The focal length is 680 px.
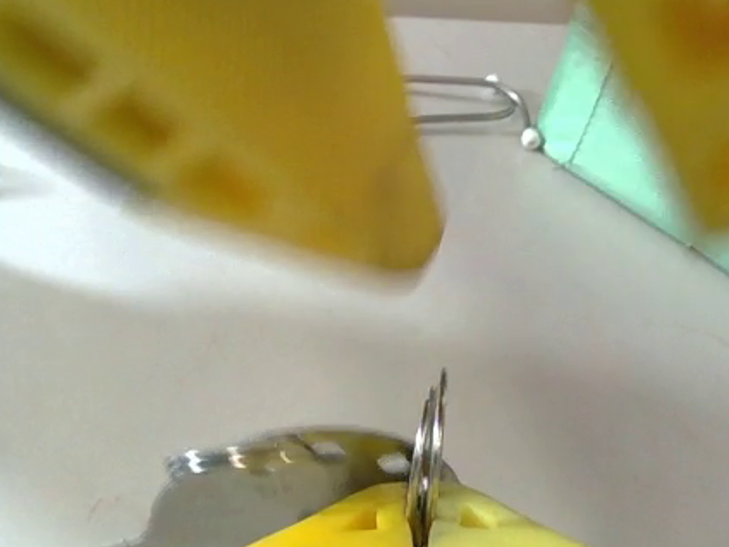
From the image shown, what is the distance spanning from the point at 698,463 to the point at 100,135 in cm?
26.8

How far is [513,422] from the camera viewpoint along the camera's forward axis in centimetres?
26.6

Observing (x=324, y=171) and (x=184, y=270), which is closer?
(x=324, y=171)

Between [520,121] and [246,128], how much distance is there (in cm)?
40.1

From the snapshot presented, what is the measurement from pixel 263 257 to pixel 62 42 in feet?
0.837

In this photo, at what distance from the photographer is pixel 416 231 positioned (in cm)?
9.6

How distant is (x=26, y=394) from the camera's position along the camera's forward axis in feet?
0.805

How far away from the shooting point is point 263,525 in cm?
11.6

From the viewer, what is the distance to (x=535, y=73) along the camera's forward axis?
0.512 metres

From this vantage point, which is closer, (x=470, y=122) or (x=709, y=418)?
(x=709, y=418)

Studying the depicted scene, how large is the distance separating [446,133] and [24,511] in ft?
1.013

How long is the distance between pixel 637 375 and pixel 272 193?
0.849 ft

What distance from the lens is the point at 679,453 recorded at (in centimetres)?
26.5

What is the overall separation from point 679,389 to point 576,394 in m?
0.051

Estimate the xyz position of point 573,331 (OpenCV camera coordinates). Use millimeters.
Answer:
(98, 27, 310)

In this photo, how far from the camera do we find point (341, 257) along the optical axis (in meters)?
0.086

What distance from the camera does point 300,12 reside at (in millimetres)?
80

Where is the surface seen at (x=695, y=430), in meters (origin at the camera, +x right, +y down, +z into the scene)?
(0.140, 0.067, 0.275)

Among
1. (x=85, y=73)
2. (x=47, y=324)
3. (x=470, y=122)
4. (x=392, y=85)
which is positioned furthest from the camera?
(x=470, y=122)

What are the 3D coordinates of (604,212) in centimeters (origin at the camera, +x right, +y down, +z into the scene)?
(14.0, -3.6, 38.6)

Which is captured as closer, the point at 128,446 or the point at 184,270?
the point at 128,446

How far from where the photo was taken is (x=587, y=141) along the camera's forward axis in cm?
39.3

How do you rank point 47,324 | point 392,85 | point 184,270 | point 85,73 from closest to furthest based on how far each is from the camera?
1. point 85,73
2. point 392,85
3. point 47,324
4. point 184,270
